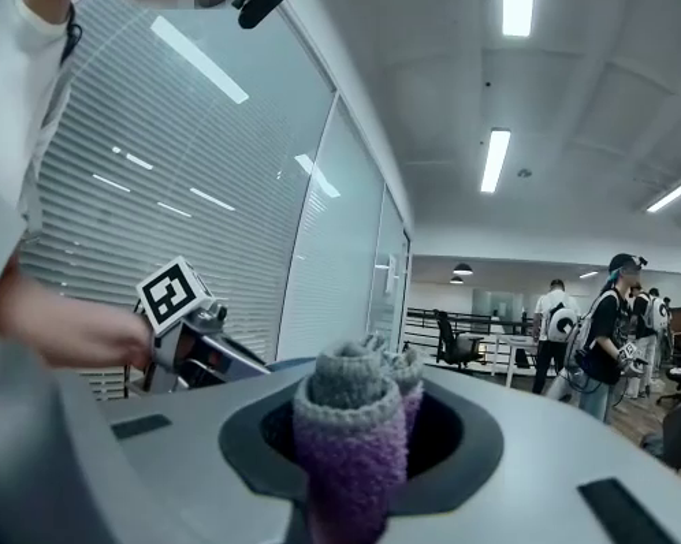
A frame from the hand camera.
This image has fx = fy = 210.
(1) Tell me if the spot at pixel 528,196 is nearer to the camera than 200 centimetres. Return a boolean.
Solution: False
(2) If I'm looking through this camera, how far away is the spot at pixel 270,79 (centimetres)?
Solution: I'd estimate 65.6 centimetres.
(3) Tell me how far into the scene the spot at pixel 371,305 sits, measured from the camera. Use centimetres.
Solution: It's about 194.5 centimetres away.
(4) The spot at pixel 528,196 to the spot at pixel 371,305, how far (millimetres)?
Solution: Just about 3960 millimetres.
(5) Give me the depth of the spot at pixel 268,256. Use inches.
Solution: Looks like 32.6 inches.
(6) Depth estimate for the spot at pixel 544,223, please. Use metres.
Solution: Maybe 2.754 metres.
